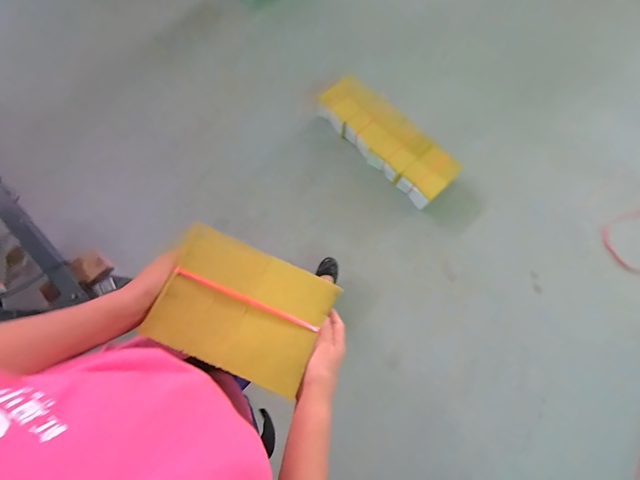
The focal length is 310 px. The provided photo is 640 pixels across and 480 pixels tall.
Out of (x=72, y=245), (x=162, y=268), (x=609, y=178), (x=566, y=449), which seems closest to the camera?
(x=162, y=268)

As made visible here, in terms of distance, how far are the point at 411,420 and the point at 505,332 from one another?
51.4 cm

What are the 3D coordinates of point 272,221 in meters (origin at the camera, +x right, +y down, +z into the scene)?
(-0.198, -0.075, 1.293)

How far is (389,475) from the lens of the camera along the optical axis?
3.938ft

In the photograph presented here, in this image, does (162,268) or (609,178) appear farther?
(609,178)

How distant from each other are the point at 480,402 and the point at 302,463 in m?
1.159

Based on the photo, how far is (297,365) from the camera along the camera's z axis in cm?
41.2

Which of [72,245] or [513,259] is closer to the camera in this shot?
[513,259]

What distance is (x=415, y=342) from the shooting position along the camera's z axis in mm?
1302

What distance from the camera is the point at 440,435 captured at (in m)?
1.225

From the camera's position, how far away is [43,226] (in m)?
1.441

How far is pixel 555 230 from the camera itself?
1.258m

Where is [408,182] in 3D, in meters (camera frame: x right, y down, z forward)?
(0.364, -0.233, 1.262)

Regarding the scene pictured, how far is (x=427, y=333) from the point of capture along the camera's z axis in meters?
1.305

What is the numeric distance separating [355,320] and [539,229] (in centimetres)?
85.4

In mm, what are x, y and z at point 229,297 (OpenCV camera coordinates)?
(-122, 77, 421)

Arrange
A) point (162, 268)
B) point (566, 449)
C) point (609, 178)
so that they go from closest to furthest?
point (162, 268) < point (609, 178) < point (566, 449)

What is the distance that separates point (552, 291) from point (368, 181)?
2.797 feet

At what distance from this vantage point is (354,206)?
130.6 cm

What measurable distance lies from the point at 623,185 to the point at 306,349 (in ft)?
4.694

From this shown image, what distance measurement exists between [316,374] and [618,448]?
155.1 centimetres

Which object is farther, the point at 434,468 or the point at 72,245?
the point at 72,245

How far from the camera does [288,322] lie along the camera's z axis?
16.77 inches
